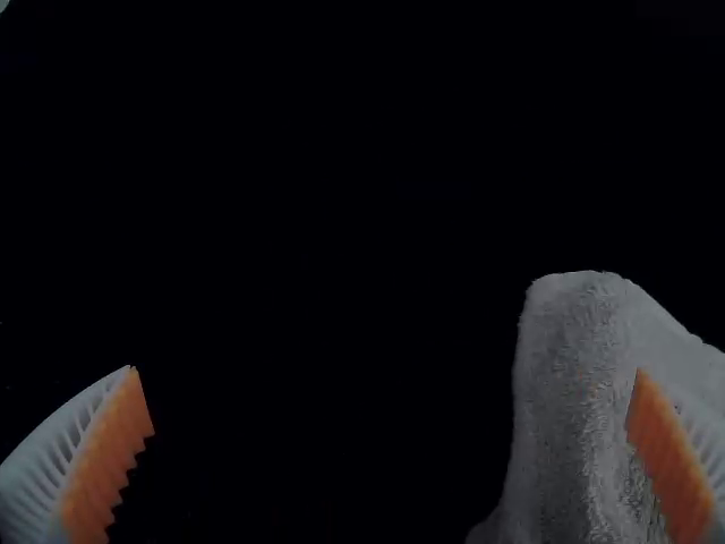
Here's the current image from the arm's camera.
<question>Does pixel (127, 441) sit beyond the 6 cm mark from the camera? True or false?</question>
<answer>true</answer>
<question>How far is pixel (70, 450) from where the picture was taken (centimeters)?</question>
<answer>9 cm</answer>
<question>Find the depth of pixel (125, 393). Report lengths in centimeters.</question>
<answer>11 cm</answer>
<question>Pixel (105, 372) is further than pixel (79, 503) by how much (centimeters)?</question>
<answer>7 cm</answer>
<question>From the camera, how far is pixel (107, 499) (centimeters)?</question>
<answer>10 cm</answer>
